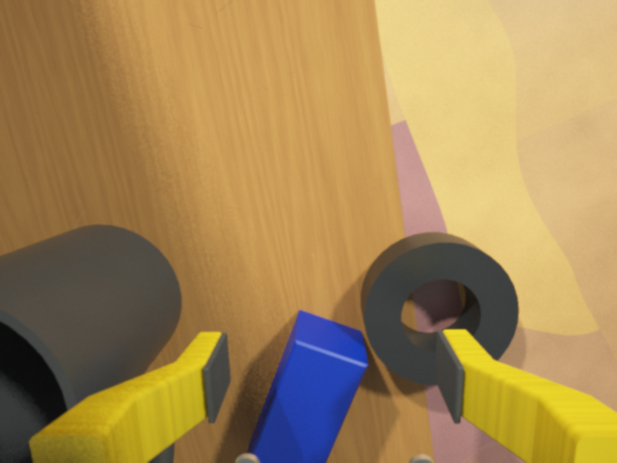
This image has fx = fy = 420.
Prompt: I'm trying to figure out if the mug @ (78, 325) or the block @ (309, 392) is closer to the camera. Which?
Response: mug

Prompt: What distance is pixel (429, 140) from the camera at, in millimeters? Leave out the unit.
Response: 177

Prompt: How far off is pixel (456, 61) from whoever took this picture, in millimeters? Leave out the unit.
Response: 170

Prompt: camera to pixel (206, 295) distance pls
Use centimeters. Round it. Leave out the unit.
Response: 19

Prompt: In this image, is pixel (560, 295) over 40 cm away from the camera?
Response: no

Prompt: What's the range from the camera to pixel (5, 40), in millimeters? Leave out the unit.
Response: 173

